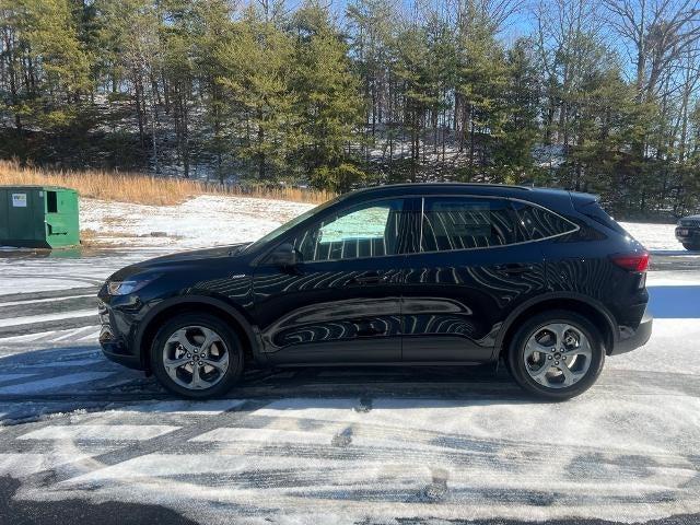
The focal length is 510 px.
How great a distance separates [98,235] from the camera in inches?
640

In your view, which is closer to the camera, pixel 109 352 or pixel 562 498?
pixel 562 498

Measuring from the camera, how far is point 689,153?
30.9m

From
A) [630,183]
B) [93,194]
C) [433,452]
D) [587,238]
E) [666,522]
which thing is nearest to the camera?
[666,522]

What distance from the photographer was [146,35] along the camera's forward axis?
37.0 m

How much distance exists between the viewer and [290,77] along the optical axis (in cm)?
3538

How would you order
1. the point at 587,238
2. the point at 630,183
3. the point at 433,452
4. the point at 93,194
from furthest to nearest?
the point at 630,183
the point at 93,194
the point at 587,238
the point at 433,452

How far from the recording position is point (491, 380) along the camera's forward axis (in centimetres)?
446

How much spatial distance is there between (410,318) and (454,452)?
40.5 inches

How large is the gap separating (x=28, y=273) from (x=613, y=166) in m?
32.7

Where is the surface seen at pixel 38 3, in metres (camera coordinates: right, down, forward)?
(-22.78, -18.94, 37.44)

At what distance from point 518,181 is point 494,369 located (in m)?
30.9

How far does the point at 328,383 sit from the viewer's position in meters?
4.42

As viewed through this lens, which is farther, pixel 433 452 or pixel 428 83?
pixel 428 83

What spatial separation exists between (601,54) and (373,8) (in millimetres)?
18284

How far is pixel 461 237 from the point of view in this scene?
401cm

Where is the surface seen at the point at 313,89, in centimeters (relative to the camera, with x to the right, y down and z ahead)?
(-249, -1179, 3478)

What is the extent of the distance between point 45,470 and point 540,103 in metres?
37.4

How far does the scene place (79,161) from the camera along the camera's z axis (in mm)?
39781

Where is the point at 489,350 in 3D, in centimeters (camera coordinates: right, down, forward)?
(108, 68, 395)

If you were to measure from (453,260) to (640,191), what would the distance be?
32.8 meters

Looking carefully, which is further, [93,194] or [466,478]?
[93,194]

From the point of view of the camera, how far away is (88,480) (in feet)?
9.75
